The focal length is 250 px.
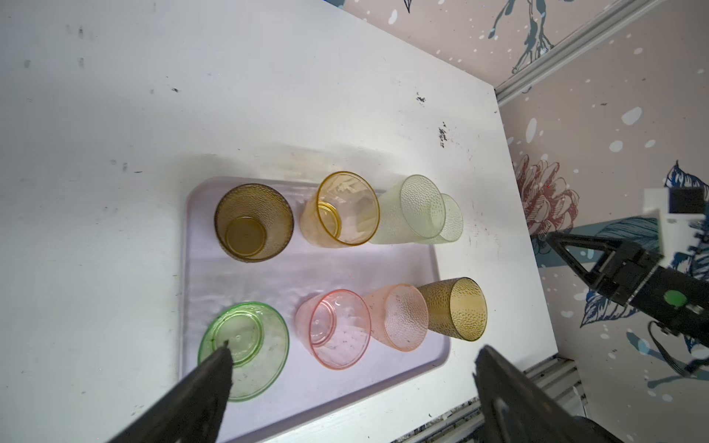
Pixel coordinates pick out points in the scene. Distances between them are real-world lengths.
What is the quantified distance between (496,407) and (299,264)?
0.279 metres

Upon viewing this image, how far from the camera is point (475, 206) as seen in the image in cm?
56.8

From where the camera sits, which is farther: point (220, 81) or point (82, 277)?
point (220, 81)

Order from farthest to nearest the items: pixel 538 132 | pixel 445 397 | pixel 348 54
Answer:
pixel 538 132 → pixel 348 54 → pixel 445 397

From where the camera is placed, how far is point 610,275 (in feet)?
0.973

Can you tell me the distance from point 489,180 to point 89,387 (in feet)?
2.416

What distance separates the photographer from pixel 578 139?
62.5cm

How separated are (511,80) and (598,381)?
0.770 m

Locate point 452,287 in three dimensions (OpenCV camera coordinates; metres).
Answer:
(0.132, 0.089, 0.330)

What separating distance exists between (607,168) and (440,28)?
49.4 cm

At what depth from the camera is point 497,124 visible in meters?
0.719

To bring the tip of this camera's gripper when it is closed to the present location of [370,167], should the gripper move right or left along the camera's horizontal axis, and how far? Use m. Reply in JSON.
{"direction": "right", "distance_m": 0.031}

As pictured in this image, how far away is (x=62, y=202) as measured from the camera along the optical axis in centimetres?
23.7

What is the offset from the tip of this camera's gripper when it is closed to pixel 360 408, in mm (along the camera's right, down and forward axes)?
(10, 190, 238)

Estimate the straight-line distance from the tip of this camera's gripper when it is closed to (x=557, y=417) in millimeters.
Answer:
61

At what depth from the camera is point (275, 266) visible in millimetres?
318

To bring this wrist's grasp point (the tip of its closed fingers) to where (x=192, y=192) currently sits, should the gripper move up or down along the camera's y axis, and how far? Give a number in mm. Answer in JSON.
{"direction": "up", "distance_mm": 76}

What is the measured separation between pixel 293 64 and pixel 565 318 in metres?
0.836

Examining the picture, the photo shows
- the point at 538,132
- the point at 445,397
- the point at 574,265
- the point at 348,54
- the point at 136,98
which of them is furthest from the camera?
the point at 538,132

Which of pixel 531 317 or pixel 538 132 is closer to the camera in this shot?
pixel 531 317

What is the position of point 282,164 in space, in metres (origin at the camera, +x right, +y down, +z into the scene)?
(-0.102, -0.070, 0.359)

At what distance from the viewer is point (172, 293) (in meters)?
0.260

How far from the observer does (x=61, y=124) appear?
250mm

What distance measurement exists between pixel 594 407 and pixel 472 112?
0.734 m

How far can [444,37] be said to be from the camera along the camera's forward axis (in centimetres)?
60.7

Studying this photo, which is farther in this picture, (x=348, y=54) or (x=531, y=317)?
(x=531, y=317)

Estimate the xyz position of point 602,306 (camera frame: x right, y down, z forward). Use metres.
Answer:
(0.578, 0.197, 0.578)
